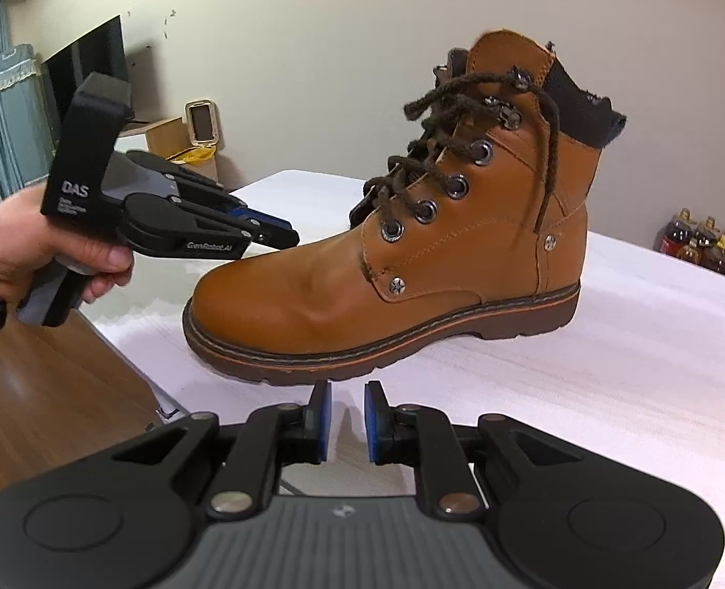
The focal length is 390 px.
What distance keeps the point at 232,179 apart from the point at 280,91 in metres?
0.74

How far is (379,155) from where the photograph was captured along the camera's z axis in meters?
1.89

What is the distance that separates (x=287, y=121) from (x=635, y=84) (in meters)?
1.79

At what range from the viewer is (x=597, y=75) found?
47.74 inches

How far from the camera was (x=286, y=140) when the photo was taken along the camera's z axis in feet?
6.70

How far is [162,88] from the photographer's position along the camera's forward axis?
6.955 feet

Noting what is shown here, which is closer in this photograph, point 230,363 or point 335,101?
point 230,363

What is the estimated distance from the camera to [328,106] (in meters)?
1.83

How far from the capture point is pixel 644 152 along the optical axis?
4.262ft

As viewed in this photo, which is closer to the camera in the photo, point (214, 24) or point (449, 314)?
point (449, 314)

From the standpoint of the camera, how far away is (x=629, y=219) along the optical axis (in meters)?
1.50

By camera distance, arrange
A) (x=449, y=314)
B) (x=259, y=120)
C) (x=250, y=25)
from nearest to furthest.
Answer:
(x=449, y=314) < (x=250, y=25) < (x=259, y=120)

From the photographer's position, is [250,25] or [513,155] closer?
[513,155]

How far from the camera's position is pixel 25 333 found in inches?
56.42

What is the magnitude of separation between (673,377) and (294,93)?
81.95 inches

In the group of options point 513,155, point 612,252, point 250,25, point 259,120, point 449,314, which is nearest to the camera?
point 513,155

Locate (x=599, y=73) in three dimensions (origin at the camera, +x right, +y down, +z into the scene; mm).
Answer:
(1016, -943, 1202)

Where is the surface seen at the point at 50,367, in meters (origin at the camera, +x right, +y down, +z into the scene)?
(-1.367, 0.313, 1.253)

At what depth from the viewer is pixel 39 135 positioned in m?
2.50

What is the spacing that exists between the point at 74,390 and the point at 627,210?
99.52 inches

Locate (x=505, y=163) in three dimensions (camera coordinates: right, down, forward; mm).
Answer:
(74, -68, 183)

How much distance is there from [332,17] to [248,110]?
768mm

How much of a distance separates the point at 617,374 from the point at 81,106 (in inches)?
14.28
